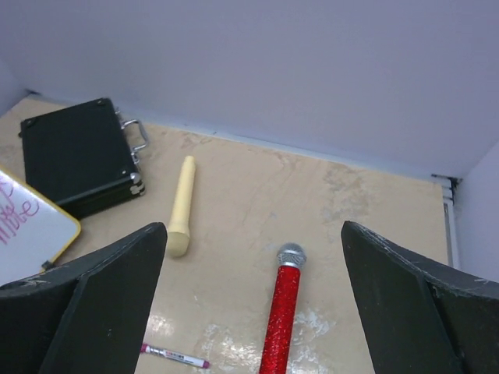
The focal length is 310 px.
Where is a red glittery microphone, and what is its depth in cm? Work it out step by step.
Location: (291, 257)
Edge pixels: (271, 307), (294, 311)
Size in pixels = sqrt((294 - 271)**2 + (311 - 307)**2) = 23 px
True size ~ 3.5 cm
Depth = focal length * true size / size in pixels = 310 * 3.5 / 23 = 47.2 cm
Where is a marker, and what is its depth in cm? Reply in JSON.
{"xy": [175, 356], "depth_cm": 47.0}
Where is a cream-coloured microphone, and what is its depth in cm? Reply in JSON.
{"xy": [179, 234], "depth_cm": 54.4}
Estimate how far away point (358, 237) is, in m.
0.125
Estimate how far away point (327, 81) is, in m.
0.593
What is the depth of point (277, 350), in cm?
44.3
